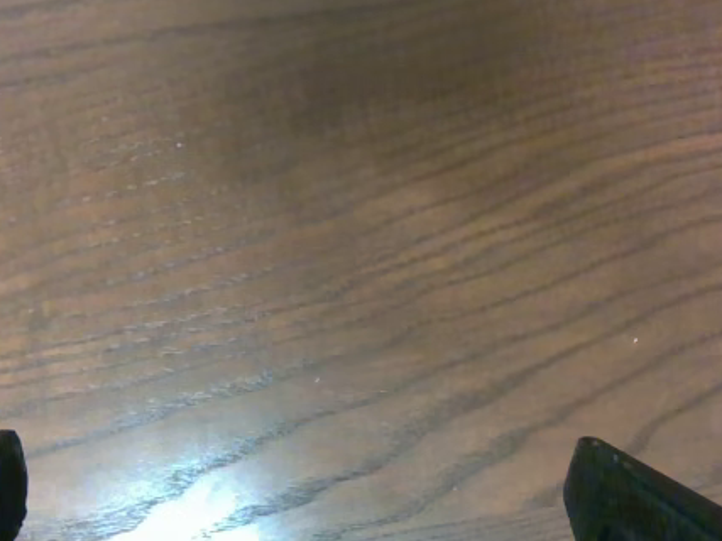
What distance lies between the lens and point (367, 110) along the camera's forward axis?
8.06 inches

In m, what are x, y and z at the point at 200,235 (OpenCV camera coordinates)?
(-0.061, -0.013, 0.201)

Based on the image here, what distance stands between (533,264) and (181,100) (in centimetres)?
14.4

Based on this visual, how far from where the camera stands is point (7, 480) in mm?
83

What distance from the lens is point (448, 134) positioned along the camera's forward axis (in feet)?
0.68

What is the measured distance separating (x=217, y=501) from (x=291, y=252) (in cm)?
9.9

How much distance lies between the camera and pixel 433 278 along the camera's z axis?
0.678 ft

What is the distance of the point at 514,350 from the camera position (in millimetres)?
209

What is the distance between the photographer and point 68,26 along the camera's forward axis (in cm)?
19.7

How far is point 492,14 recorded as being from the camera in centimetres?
20.7

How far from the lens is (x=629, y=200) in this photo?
211 millimetres

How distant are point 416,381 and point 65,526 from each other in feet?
0.48

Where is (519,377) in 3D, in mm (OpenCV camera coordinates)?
(58, 40, 209)

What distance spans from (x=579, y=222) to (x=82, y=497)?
0.21 meters

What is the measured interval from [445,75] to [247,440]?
0.506 feet

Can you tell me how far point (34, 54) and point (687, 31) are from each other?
241mm

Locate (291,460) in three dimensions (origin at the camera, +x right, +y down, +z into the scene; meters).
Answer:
(-0.026, 0.072, 0.204)

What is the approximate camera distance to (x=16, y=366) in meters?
0.20
